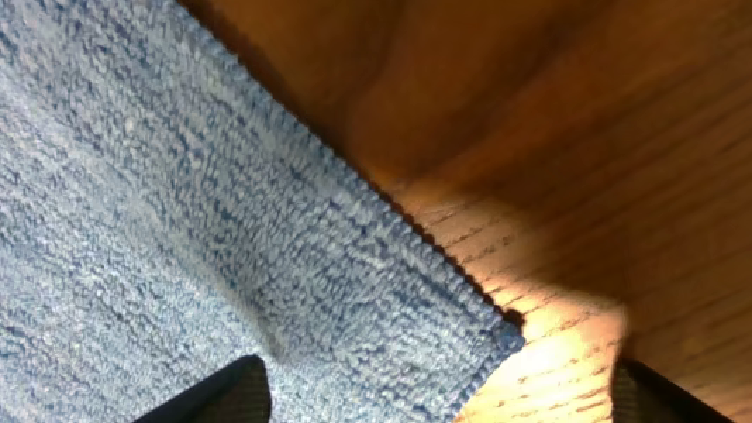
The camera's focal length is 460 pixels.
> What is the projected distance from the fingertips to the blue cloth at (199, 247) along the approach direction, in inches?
approximately 0.8in
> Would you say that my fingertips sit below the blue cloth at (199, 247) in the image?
yes
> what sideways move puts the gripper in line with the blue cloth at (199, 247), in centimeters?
left by 5.5cm
